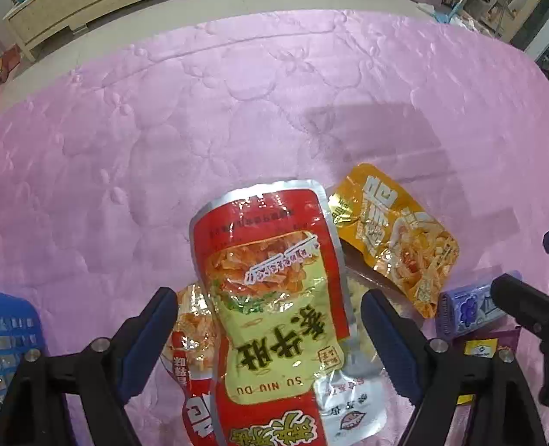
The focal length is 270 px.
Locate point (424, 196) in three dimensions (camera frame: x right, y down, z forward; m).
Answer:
(0.100, -0.017, 0.157)

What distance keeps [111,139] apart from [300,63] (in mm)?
155

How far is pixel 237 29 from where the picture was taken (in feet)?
0.633

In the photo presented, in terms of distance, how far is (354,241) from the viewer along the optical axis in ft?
0.438

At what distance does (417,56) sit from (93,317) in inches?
13.55

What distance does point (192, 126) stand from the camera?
0.164 metres

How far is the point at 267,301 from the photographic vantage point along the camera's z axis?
0.110 metres

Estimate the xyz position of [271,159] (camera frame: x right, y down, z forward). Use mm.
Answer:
(-2, -39, 159)

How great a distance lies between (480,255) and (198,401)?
0.198 meters

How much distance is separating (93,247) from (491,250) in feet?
0.905

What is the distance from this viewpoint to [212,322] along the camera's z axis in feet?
0.415

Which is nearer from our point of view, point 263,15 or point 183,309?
point 183,309

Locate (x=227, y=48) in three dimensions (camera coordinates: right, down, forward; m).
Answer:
(-0.039, -0.145, 0.185)

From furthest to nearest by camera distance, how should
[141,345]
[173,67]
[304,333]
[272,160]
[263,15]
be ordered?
[263,15] → [173,67] → [272,160] → [304,333] → [141,345]

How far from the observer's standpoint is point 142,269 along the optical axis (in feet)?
0.455

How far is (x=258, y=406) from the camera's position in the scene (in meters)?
0.096

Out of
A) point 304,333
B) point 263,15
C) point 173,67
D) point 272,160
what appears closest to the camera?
point 304,333

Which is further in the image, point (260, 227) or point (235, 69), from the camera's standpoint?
point (235, 69)

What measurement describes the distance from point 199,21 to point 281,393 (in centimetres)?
115.1

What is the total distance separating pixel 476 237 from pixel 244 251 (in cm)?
16.2

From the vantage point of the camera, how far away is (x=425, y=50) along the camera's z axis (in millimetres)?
201

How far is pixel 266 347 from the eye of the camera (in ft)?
0.338

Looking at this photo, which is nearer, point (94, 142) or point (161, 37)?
point (94, 142)
